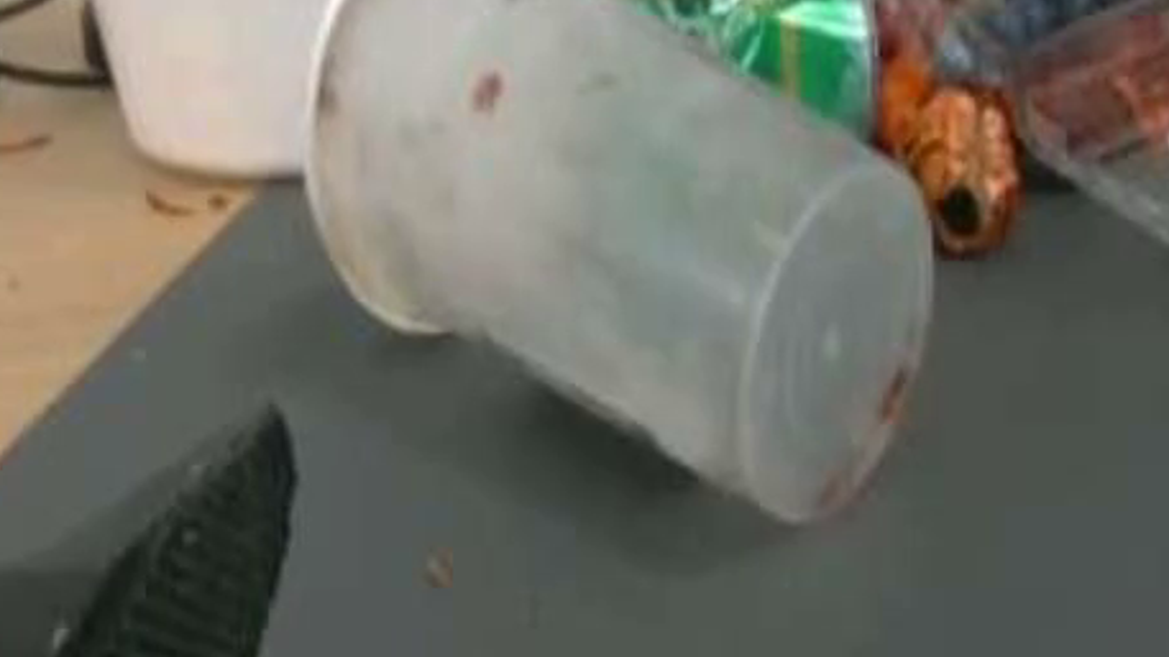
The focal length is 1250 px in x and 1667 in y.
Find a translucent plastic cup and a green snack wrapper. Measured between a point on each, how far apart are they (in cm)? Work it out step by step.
Translucent plastic cup: at (548, 182), depth ≈ 25.6 cm
Green snack wrapper: at (796, 29), depth ≈ 39.9 cm
Offset in the image plane ≈ 7.8 cm
Depth offset = 39.9 − 25.6 = 14.3 cm
Straight-line distance = √(offset in the image plane² + depth offset²) = √(7.8² + 14.3²) = 16.3 cm
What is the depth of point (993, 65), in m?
0.371
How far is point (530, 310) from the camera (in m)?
0.264
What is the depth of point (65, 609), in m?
0.087
